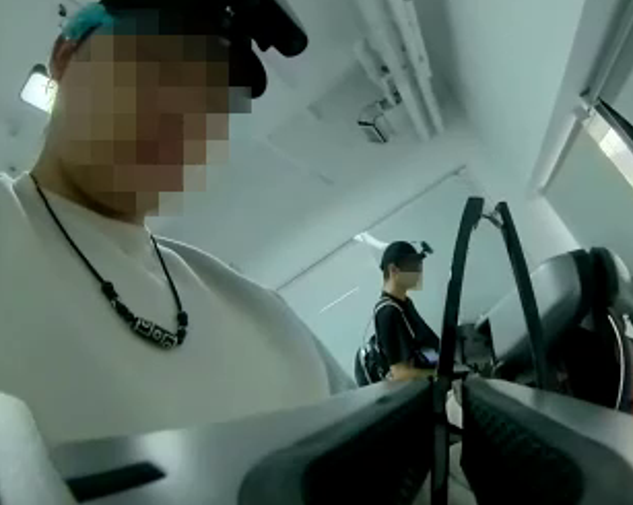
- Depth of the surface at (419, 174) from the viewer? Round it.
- approximately 2.54 m
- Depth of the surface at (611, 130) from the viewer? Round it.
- approximately 0.84 m
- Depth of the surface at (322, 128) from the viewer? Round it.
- approximately 3.00 m
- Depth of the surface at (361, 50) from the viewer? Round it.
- approximately 2.05 m
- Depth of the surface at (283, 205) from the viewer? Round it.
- approximately 3.10 m
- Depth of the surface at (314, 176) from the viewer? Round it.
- approximately 2.99 m
